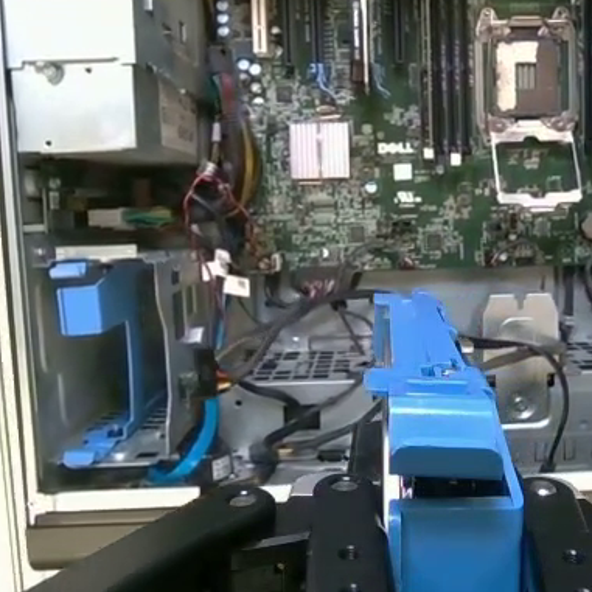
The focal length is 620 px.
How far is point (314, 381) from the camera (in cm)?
41.3
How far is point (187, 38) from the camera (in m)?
0.413
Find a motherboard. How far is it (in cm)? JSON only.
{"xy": [431, 44], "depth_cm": 46.7}
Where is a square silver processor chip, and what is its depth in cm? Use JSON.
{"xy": [317, 142], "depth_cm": 46.7}
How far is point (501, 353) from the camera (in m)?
0.400
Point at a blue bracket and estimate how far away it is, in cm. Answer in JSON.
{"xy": [456, 546], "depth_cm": 10.2}
